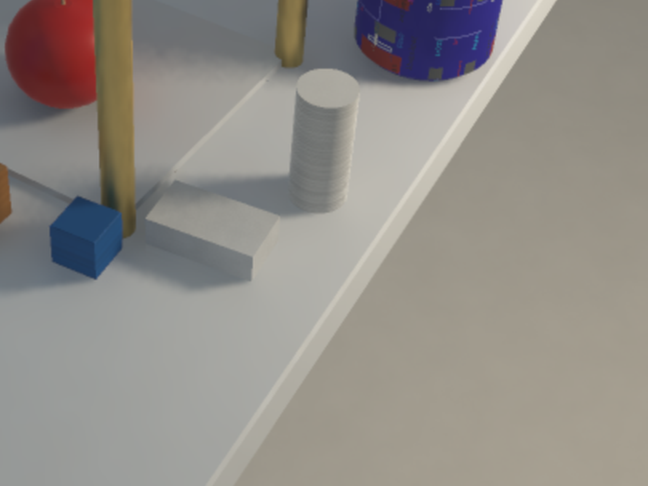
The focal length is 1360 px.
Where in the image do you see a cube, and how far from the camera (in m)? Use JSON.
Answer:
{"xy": [87, 237], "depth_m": 0.669}

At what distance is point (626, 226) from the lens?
169.0 cm

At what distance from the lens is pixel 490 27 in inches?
31.91

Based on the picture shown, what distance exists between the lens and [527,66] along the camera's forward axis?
191.1cm

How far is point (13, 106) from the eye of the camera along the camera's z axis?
769mm

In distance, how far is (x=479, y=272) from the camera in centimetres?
161.2

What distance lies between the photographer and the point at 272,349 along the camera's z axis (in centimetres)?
66.2

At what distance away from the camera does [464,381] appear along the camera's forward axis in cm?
149.1
